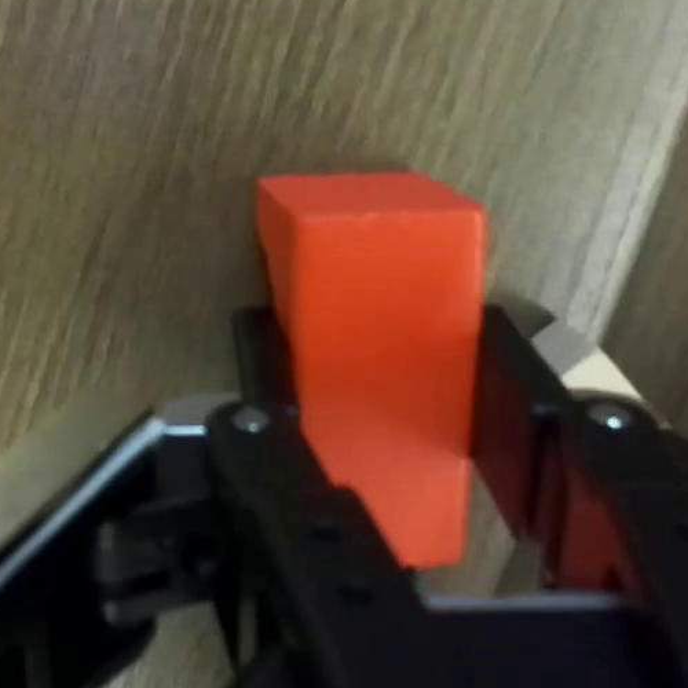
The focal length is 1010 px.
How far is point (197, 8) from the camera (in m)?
0.167
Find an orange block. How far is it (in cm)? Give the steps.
Location: (372, 235)
Edges: (293, 370), (474, 370)
Size in the image = 474 - 293 = 181 px
Physical size ≈ 2.9 cm
Distance = focal length · physical size / size in the image = 1010 · 2.9 / 181 = 16.2 cm
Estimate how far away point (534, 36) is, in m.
0.178
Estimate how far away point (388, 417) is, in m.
0.160
